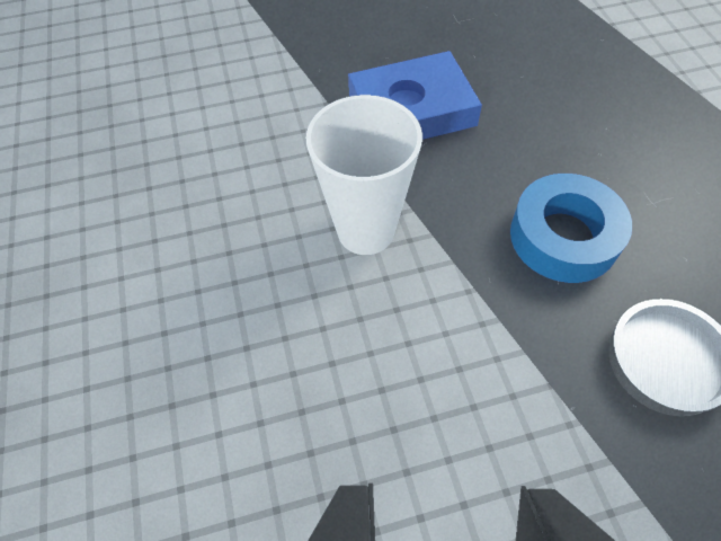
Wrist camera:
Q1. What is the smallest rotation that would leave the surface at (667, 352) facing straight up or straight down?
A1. 0 degrees.

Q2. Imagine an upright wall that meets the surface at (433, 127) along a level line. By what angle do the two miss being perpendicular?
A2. 90 degrees.

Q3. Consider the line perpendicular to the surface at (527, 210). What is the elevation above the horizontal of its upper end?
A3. 90 degrees.

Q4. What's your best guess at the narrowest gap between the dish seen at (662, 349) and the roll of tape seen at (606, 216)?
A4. 2.5 centimetres.

